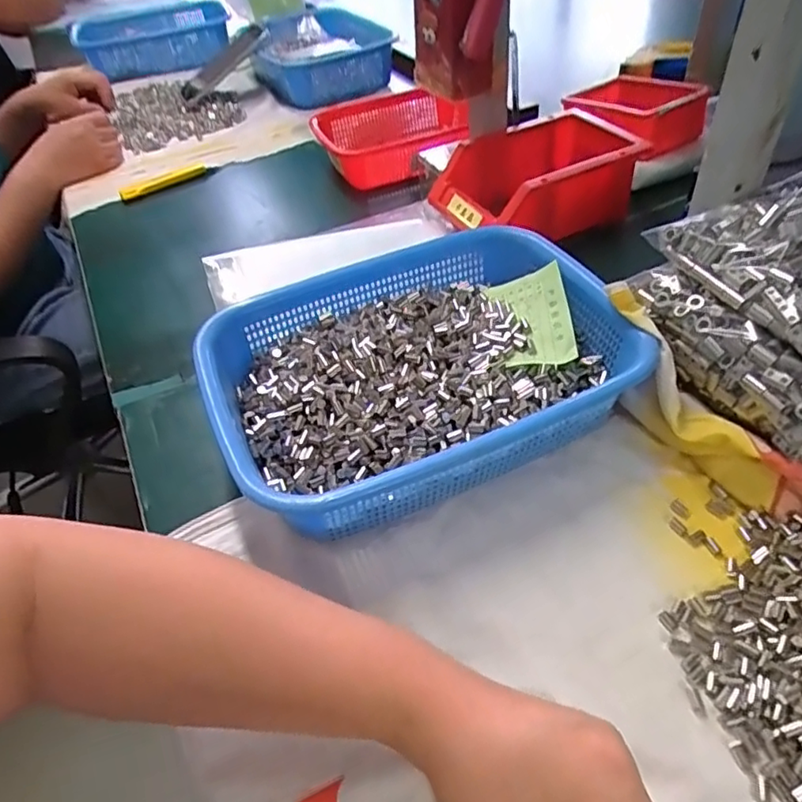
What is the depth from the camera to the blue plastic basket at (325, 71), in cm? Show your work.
Edges: (251, 59), (392, 59)
Physical size across the view ≈ 23.1 cm
Apparent size = 392 − 251 = 141 px
Focal length ≈ 600 px
Distance from the camera = focal length × physical size ÷ apparent size = 600 × 23.1 ÷ 141 = 98.3 cm
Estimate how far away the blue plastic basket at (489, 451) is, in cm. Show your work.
Edges: (236, 487), (646, 332)
Physical size across the view ≈ 31.7 cm
Apparent size = √((646 − 236)² + (487 − 332)²) = 438 px
Distance from the camera = focal length × physical size ÷ apparent size = 600 × 31.7 ÷ 438 = 43.4 cm
